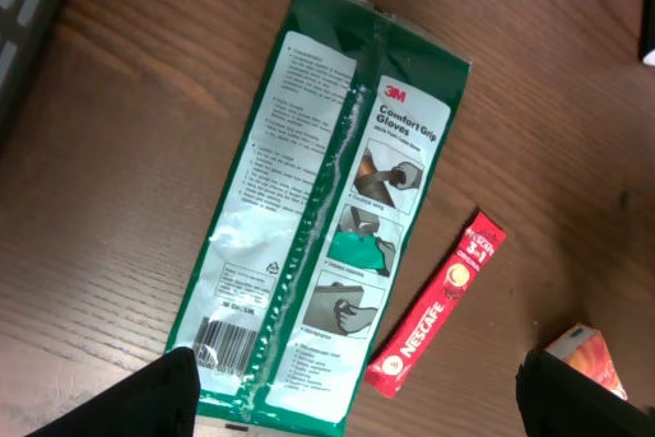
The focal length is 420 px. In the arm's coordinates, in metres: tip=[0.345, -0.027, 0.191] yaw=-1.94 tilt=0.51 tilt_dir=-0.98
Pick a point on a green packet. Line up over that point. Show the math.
Green packet: pixel (361, 88)
Where the gripper would land: (267, 263)
Error right in the image ≈ 0.062 m
Error up in the image ≈ 0.118 m
Image right, in the arm's axes = (cos(yaw), sin(yaw)) = (cos(-1.94), sin(-1.94)) = (-0.361, -0.933)
Image up, in the arm's axes = (-sin(yaw), cos(yaw)) = (0.933, -0.361)
Move = error right * image right + error up * image up = 0.062 * (-0.361, -0.933) + 0.118 * (0.933, -0.361) = (0.088, -0.100) m
Goal = tip + move = (0.345, -0.027) + (0.088, -0.100) = (0.433, -0.127) m
Length of the move = sqrt(0.088^2 + (-0.100)^2) = 0.133 m
Lined up to begin with (within 0.02 m)? 0.133 >= 0.02, so no
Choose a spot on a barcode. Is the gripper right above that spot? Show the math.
Barcode: pixel (226, 340)
Where the gripper would land: (267, 263)
Error right in the image ≈ -0.028 m
Error up in the image ≈ -0.050 m
Image right, in the arm's axes = (cos(yaw), sin(yaw)) = (cos(-1.94), sin(-1.94)) = (-0.361, -0.933)
Image up, in the arm's axes = (-sin(yaw), cos(yaw)) = (0.933, -0.361)
Move = error right * image right + error up * image up = -0.028 * (-0.361, -0.933) + (-0.050) * (0.933, -0.361) = (-0.037, 0.044) m
Goal = tip + move = (0.345, -0.027) + (-0.037, 0.044) = (0.308, 0.017) m
Length of the move = sqrt((-0.037)^2 + 0.044^2) = 0.057 m
Lined up (within 0.02 m)? 0.057 >= 0.02, so no
